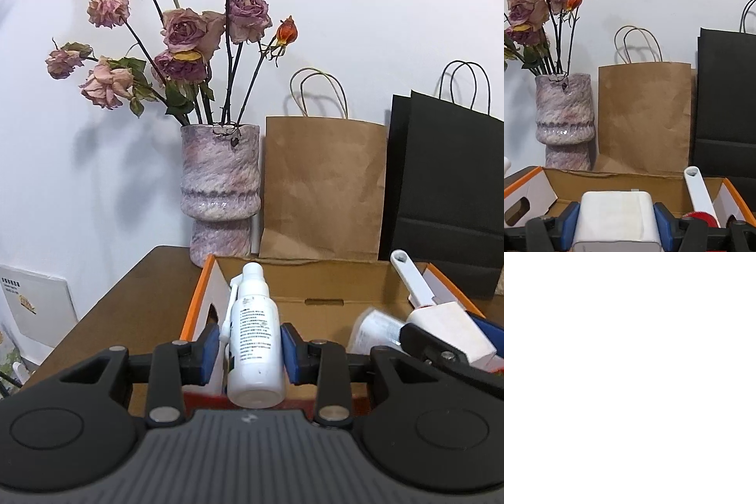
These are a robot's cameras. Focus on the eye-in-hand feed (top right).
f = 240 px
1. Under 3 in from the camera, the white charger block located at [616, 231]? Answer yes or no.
No
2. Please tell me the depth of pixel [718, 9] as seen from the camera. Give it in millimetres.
459
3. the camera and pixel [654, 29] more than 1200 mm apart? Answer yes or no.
No
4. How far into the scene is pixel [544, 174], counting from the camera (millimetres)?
399
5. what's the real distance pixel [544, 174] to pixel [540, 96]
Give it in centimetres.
16.5
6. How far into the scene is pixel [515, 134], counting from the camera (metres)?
0.658
